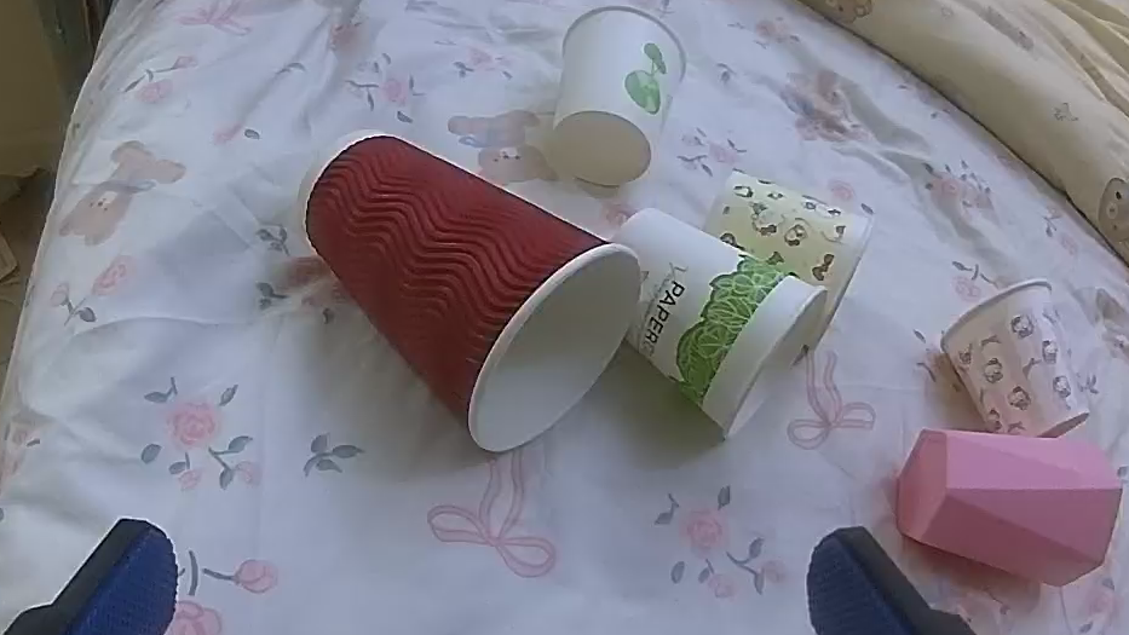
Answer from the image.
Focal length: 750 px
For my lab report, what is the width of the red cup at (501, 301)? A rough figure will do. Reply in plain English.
About 7 cm, judging by the image.
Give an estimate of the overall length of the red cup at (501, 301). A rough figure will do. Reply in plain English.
Best guess, 14 cm.
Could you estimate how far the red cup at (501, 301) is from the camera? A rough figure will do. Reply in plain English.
About 23 cm.
